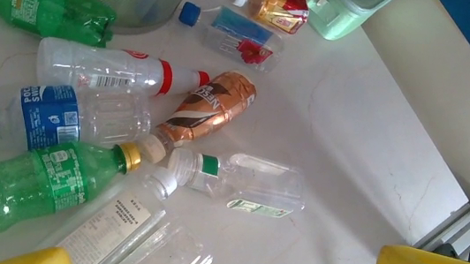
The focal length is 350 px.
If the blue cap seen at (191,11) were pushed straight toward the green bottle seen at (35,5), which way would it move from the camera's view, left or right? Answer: left
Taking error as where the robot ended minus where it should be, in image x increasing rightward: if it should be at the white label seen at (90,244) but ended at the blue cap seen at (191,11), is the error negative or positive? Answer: positive
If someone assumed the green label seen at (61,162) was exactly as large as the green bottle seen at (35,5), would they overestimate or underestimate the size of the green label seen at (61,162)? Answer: overestimate
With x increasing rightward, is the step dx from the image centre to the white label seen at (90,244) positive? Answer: no
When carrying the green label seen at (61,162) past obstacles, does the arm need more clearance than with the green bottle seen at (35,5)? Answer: no
